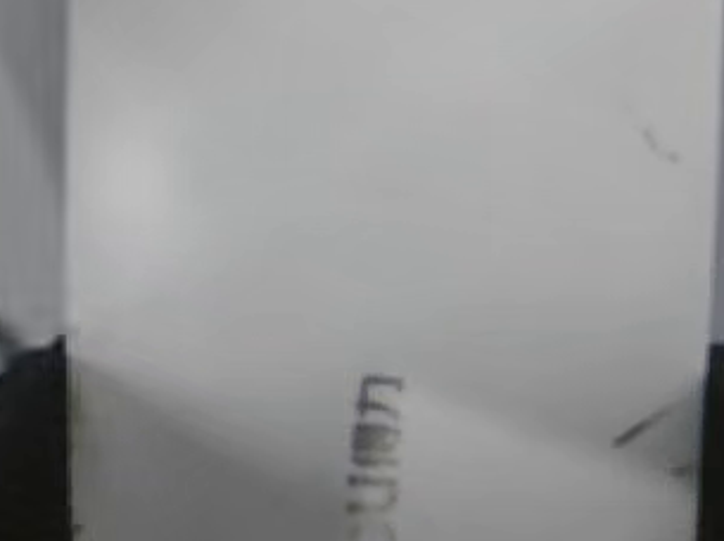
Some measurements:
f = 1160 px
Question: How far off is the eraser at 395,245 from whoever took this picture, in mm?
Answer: Approximately 106 mm.

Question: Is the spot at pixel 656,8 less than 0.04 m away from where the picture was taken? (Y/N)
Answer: N.

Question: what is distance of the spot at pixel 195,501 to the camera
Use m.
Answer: Approximately 0.113 m.

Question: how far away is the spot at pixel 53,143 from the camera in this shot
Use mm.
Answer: Approximately 137 mm.

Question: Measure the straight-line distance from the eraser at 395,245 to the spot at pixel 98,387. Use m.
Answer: Approximately 0.032 m.

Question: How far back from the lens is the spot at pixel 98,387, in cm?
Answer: Approximately 11.2 cm.

